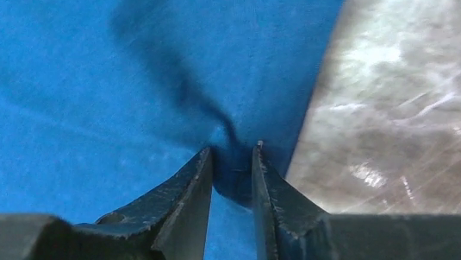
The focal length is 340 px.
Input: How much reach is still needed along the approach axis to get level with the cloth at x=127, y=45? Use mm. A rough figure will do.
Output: 28
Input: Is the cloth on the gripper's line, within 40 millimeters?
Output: no
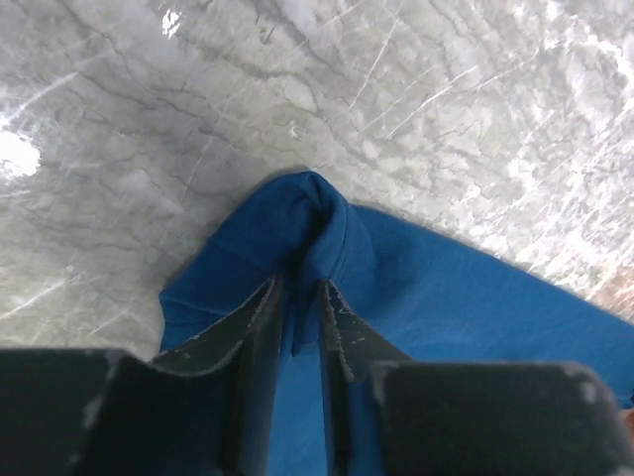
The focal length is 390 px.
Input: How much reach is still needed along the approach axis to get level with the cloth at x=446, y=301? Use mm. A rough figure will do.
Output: 36
